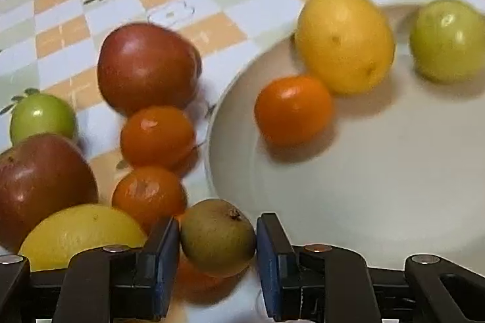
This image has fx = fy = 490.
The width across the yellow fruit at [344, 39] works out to 5.8 cm.
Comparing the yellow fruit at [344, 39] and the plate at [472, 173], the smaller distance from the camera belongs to the plate.
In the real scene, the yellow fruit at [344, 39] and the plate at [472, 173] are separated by 9.3 cm, point to point.
